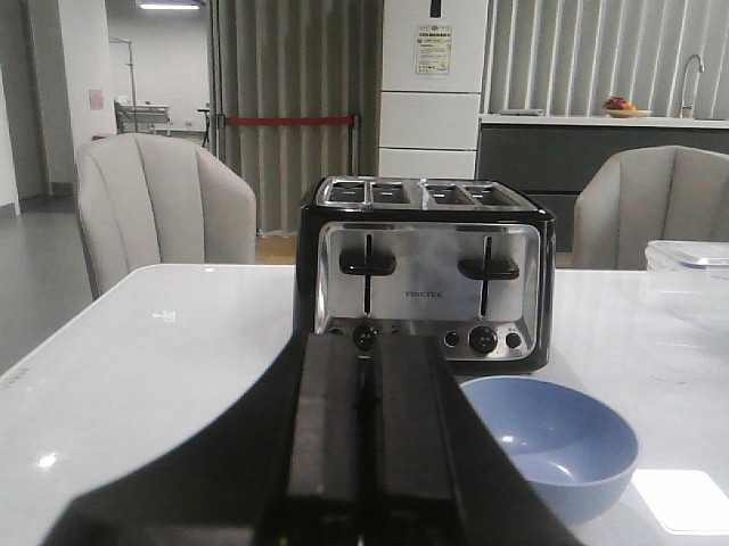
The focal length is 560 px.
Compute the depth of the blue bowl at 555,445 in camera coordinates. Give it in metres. That's 0.440 metres.
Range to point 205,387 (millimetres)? It's 542 millimetres away.
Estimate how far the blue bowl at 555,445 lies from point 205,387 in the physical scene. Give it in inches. About 12.6 inches.
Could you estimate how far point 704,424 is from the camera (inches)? The camera is 19.8 inches from point 704,424.
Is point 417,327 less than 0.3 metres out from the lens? no
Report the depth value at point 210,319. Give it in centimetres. Estimated at 70.6 centimetres.
